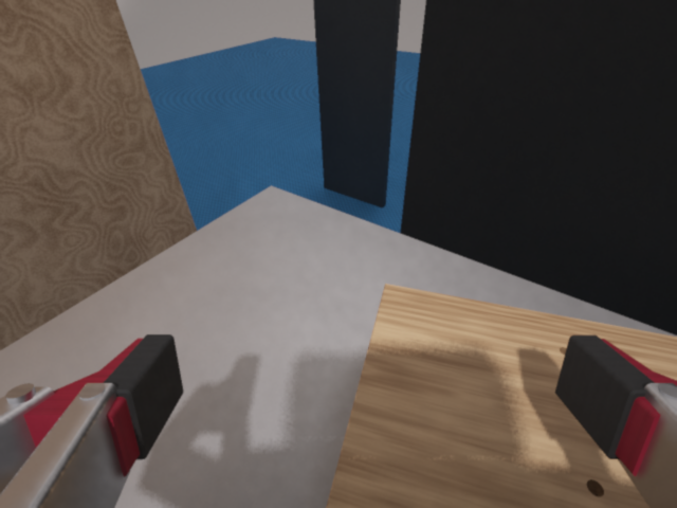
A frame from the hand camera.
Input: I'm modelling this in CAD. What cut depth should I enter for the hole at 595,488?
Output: around 4 millimeters
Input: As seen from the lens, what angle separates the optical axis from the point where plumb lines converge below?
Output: around 50°
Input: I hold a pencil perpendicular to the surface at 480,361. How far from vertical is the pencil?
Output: around 0°
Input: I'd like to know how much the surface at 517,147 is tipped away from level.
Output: around 90°
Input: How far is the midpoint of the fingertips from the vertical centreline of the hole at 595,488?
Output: around 73 millimeters
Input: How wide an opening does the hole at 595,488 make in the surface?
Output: around 5 millimeters
